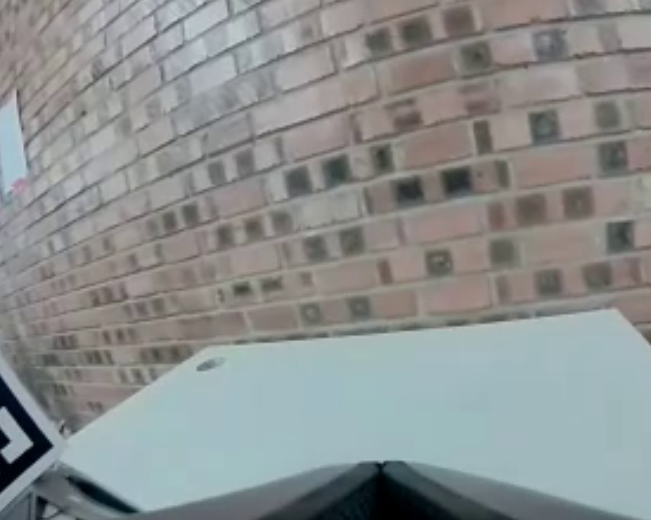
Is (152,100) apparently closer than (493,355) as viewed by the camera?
No

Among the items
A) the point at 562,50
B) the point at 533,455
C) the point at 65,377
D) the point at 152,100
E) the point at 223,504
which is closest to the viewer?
the point at 223,504

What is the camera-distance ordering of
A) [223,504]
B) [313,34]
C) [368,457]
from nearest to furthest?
[223,504] → [368,457] → [313,34]

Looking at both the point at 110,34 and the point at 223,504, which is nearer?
the point at 223,504

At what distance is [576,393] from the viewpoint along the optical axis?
0.938 feet

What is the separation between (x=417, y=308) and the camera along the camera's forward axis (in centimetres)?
58.5

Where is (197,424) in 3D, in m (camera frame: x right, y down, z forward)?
(-0.178, 0.218, 0.447)

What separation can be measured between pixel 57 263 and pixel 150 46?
0.717m

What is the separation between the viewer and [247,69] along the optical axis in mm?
624

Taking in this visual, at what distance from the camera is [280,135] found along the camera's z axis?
62.4cm

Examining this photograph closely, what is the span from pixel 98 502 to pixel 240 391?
31.1 cm

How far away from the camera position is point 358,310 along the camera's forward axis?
2.072 feet

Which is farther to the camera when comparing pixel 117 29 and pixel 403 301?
pixel 117 29

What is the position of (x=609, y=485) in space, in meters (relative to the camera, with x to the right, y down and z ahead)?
(0.195, 0.158, 0.172)

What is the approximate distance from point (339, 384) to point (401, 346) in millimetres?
126

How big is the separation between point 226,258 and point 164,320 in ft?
0.892

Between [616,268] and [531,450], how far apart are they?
37.3 cm

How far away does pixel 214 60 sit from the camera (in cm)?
64.8

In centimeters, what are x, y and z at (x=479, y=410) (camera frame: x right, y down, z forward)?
(15.3, 15.2, 31.7)

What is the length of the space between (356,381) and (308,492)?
39.1 centimetres

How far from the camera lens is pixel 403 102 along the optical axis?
528 mm

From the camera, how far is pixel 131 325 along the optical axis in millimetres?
910

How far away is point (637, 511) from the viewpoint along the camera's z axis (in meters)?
0.142
